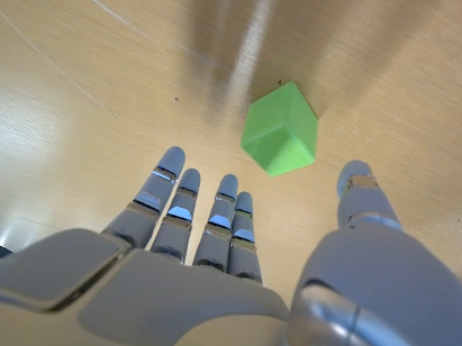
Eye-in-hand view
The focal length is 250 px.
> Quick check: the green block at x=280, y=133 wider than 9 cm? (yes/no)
No
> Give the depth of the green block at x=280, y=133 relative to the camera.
16 cm
